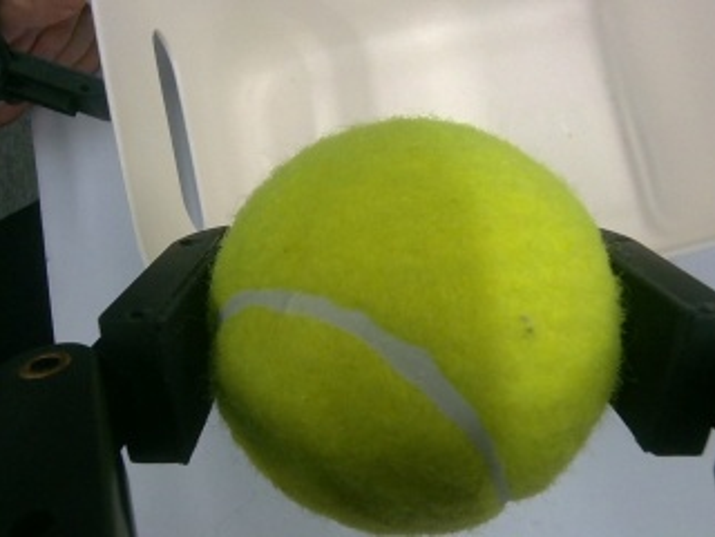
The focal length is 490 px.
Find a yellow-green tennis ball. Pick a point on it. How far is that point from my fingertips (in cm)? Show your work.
Where the fingertips would meet: at (401, 296), depth: about 11.2 cm
Yellow-green tennis ball: at (414, 296), depth: about 6.4 cm
Forward = object depth - fingertip depth = 6.4 - 11.2 = -4.8 cm
Right of the fingertips: about -0.2 cm
Down from the fingertips: about -0.3 cm
Distance = sqrt(forward^2 + right^2 + down^2) = sqrt((-4.8)^2 + (-0.2)^2 + (-0.3)^2) = 4.8 cm
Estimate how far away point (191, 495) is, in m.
0.269
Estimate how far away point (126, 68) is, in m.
0.152
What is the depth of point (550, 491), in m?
0.264
